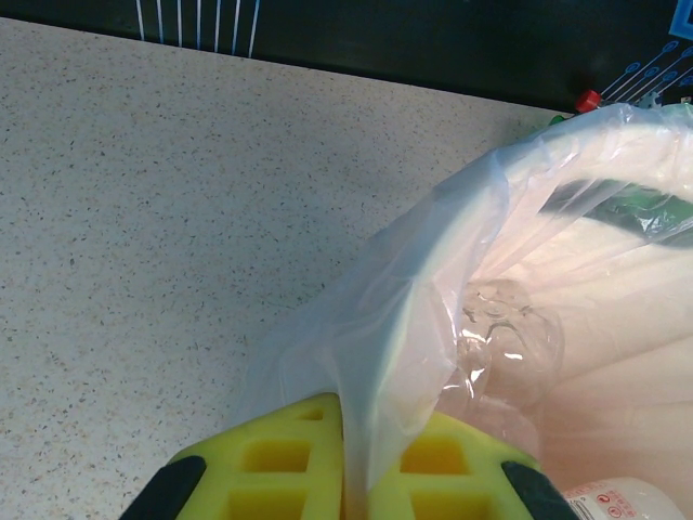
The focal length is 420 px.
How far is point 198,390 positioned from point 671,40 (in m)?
0.682

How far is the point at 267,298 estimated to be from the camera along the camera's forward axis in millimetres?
381

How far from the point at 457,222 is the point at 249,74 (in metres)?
0.441

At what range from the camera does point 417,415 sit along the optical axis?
70 mm

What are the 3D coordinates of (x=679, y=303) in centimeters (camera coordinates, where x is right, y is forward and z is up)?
(15.6, 19.5, -2.1)

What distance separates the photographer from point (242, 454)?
6.5 cm

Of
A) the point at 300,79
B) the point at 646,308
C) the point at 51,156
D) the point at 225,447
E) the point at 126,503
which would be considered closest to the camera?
the point at 225,447

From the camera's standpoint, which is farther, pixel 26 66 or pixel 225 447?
pixel 26 66

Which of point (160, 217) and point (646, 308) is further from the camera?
point (160, 217)

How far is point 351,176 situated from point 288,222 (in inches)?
3.68

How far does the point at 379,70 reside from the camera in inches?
20.38

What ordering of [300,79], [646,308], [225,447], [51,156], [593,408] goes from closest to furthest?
[225,447]
[646,308]
[593,408]
[51,156]
[300,79]

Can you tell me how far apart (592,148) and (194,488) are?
12.7cm

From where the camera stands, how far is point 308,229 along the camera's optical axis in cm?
41.9

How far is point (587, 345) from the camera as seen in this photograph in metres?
0.228

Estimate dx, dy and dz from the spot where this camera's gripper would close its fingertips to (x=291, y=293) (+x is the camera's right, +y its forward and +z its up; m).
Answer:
(-0.052, 0.297, 0.003)

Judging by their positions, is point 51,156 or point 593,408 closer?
point 593,408

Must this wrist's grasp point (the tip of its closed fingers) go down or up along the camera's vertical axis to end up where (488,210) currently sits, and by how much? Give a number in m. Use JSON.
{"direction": "up", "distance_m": 0.045}

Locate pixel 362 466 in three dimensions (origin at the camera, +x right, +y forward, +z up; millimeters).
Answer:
(2, 62, -31)

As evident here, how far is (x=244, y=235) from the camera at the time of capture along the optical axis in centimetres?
39.5

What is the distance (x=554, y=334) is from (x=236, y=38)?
0.427 m

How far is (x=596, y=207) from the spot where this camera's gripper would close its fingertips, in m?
0.120

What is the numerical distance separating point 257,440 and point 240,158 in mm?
387

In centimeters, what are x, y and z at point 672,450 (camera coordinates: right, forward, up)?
(17.5, 22.4, -10.2)

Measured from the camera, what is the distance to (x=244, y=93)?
451mm

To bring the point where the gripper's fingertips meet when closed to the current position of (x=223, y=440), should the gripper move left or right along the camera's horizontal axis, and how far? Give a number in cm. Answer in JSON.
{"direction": "left", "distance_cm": 2.1}

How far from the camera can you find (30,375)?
0.304 meters
